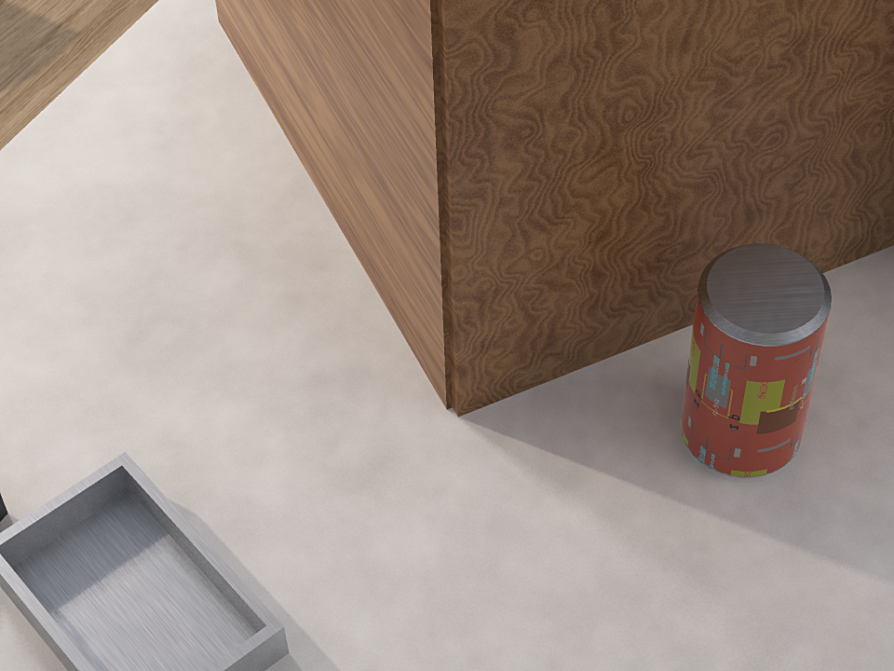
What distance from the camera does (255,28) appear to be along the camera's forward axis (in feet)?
3.67

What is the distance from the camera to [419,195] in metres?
0.91

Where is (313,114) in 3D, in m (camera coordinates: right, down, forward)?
(-0.078, -0.129, 1.056)

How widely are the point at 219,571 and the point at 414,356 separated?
0.19 metres

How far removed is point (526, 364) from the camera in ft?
3.28

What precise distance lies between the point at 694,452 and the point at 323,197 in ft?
0.94

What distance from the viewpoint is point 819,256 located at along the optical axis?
1051 millimetres

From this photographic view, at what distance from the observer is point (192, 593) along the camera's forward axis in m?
0.94

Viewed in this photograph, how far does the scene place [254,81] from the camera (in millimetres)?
1177

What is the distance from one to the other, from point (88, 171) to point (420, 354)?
263 millimetres

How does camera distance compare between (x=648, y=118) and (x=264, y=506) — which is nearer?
(x=648, y=118)

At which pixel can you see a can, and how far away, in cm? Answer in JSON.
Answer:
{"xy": [753, 358], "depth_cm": 89.3}

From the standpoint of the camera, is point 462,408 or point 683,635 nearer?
point 683,635

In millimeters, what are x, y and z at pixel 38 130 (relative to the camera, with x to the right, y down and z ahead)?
(-260, -131, 1156)

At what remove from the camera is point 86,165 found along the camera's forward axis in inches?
44.71

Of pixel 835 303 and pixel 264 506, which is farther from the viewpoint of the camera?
pixel 835 303

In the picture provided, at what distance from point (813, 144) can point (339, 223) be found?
0.29m

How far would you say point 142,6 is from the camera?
95.93 inches
